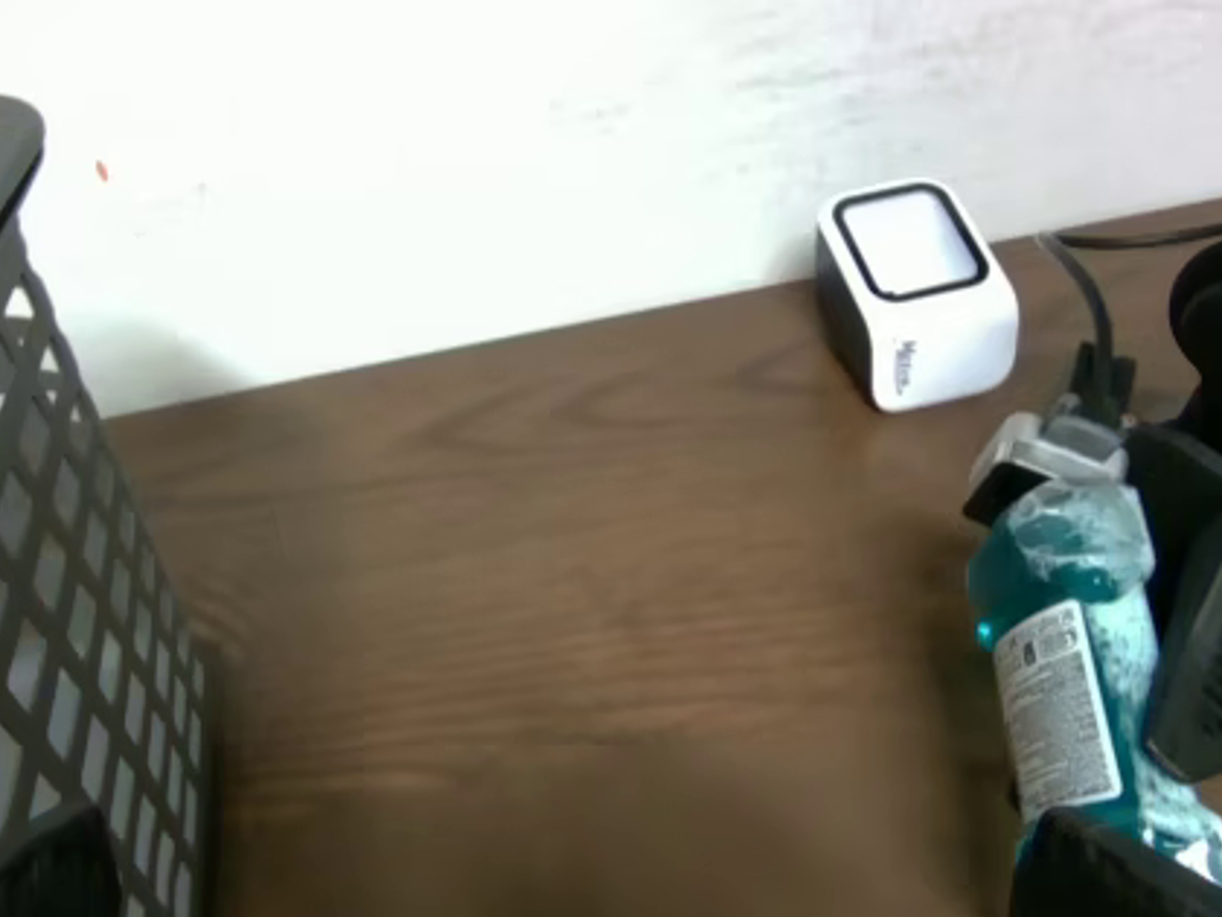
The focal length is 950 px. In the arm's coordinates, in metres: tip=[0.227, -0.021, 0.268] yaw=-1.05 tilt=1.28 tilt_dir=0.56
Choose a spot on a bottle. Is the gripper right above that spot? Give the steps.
Bottle: pixel (1063, 563)
Spot straight below the gripper: below the picture
Error right in the picture ≈ 0.137 m
Error up in the picture ≈ 0.152 m
Picture right, in the arm's axes = (cos(yaw), sin(yaw)) = (cos(-1.05), sin(-1.05)) = (0.498, -0.867)
Picture up, in the arm's axes = (-sin(yaw), cos(yaw)) = (0.867, 0.498)
Move = error right * picture right + error up * picture up = 0.137 * (0.498, -0.867) + 0.152 * (0.867, 0.498) = (0.200, -0.043) m
Target = tip + move = (0.227, -0.021) + (0.200, -0.043) = (0.427, -0.064) m
Length of the move = sqrt(0.200^2 + (-0.043)^2) = 0.205 m
Lined up (within 0.02 m)? 0.205 >= 0.02, so no
